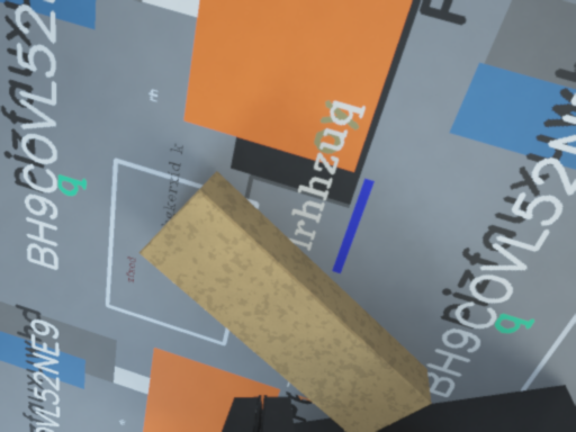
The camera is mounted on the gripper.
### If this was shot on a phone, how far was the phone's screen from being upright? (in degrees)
62

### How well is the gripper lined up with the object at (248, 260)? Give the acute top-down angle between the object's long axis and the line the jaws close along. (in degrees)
45

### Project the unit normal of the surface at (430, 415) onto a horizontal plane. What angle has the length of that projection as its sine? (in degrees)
90

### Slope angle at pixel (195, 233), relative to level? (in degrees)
0

